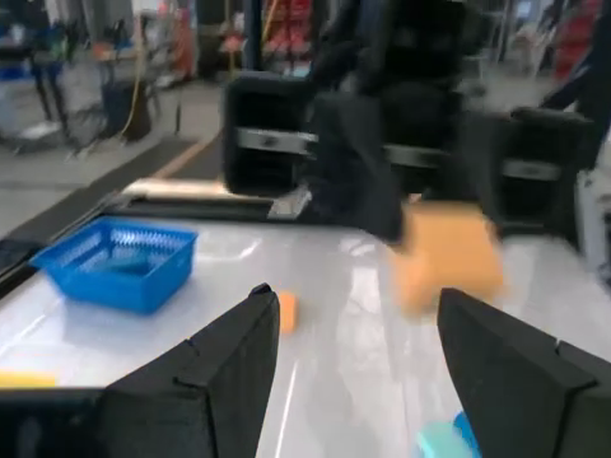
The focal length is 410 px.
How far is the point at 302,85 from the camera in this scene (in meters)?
0.196

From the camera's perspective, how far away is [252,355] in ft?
0.265

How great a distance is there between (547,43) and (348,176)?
462.9cm

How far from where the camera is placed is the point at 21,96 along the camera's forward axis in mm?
4360

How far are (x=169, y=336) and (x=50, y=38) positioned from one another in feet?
14.635

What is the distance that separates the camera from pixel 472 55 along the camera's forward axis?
205mm

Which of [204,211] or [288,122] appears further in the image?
[204,211]

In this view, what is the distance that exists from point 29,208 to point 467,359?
11.259ft

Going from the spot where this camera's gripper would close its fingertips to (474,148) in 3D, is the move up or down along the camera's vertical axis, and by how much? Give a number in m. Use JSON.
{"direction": "up", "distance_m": 0.058}

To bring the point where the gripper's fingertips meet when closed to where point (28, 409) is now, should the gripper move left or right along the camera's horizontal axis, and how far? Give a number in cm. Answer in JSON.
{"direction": "left", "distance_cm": 3.9}

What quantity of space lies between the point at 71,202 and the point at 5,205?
463 millimetres

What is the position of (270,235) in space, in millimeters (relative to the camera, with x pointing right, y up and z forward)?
(-52, -11, 623)

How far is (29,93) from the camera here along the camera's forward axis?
439.3cm

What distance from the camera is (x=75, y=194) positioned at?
3.110m

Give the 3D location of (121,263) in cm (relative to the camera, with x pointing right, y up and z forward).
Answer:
(-21.9, -4.2, 50.2)

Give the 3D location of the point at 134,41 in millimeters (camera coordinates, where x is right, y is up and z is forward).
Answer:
(-1812, 1994, 4448)

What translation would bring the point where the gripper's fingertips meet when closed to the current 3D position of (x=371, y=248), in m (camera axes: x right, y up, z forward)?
(0.079, -0.008, 0.474)

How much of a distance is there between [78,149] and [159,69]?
51.28 inches

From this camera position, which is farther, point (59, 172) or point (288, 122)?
point (59, 172)

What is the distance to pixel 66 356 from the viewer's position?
0.409m

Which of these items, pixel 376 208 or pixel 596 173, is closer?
pixel 376 208

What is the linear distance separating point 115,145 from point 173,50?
1341 mm

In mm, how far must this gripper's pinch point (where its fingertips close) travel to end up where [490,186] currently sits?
100

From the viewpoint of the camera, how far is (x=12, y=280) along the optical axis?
0.521 m

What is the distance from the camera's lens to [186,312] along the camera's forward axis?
0.467m

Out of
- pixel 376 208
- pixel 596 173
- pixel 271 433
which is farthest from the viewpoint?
pixel 596 173

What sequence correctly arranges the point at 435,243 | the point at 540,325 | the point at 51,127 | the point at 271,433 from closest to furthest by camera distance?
the point at 435,243, the point at 271,433, the point at 540,325, the point at 51,127
